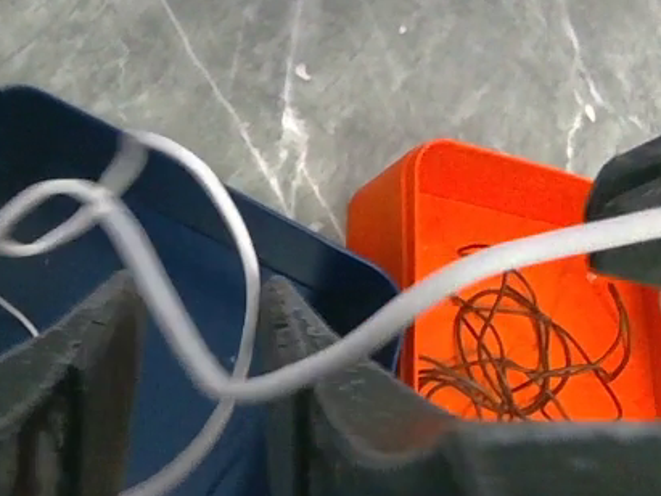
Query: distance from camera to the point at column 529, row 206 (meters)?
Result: 0.383 meters.
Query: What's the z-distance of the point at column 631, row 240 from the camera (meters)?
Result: It's 0.096 meters away.
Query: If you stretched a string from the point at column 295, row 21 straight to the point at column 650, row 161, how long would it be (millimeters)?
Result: 299 millimeters or so.
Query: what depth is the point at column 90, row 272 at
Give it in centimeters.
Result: Close to 28.5 centimeters.
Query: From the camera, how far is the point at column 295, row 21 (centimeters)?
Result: Estimated at 37.3 centimeters.
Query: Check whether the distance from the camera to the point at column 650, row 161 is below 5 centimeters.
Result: no
